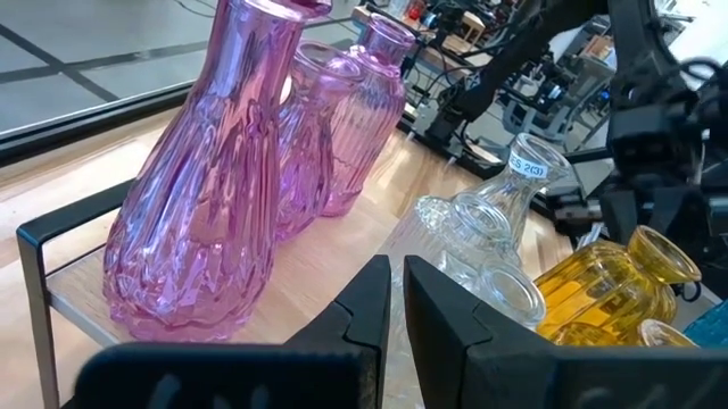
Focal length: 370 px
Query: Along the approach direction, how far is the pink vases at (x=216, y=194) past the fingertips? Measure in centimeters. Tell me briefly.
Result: 2.4cm ahead.
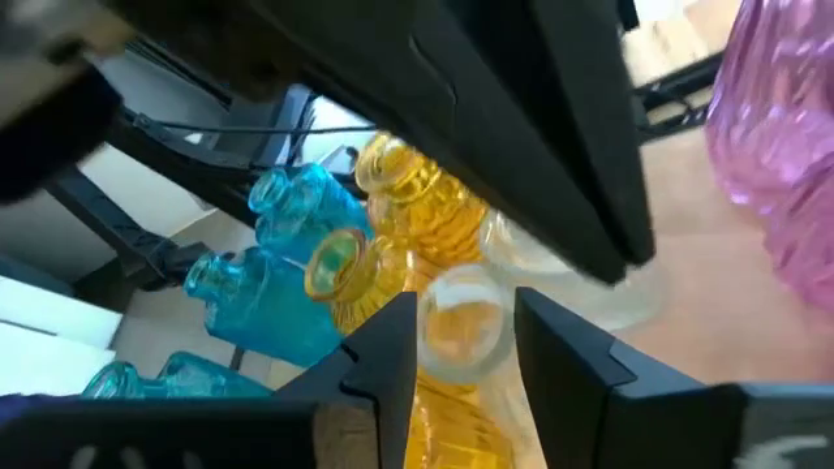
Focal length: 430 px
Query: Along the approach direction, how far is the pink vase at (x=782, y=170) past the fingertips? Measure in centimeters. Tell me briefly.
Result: 7.4cm ahead.
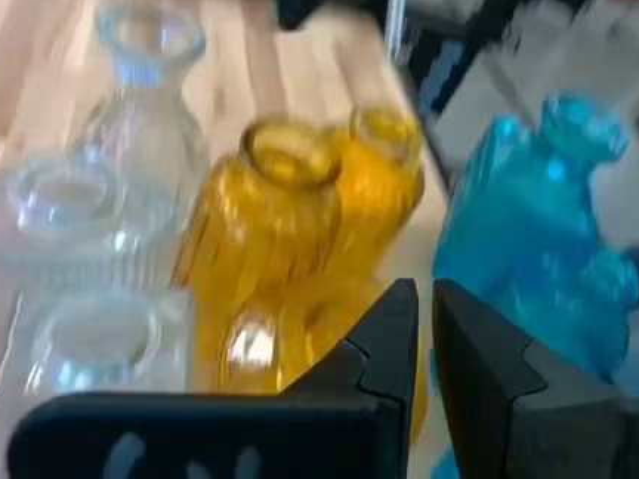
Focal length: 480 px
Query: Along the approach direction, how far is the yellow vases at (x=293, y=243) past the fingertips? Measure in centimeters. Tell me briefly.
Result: 6.5cm ahead.
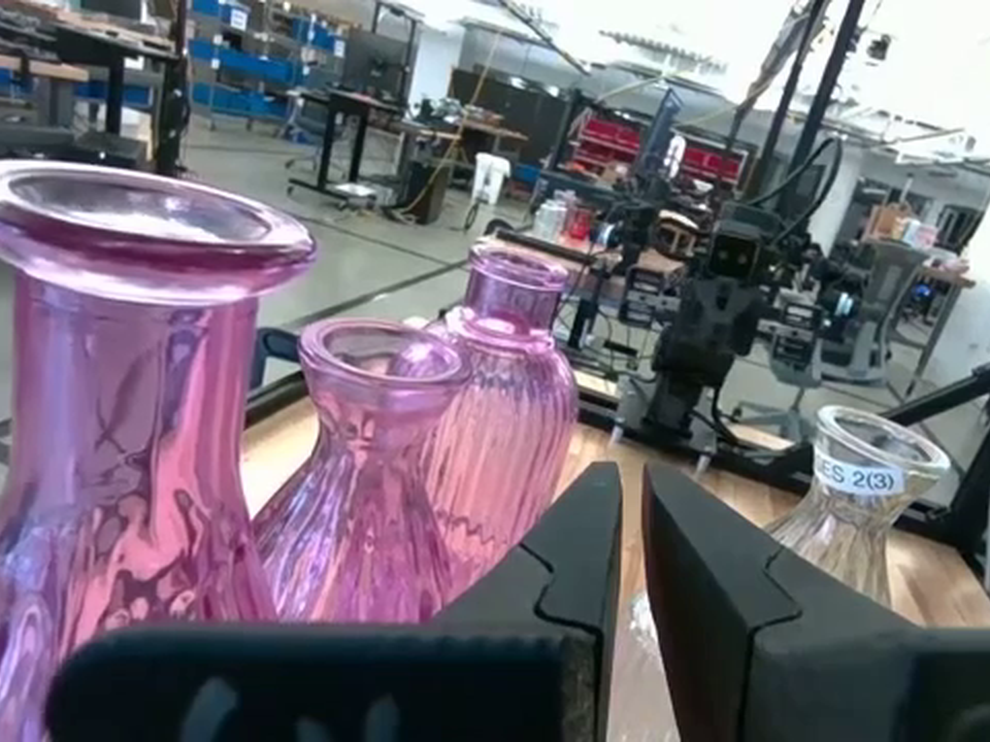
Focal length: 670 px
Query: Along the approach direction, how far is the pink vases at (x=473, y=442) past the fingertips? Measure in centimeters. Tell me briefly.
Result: 7.6cm ahead.
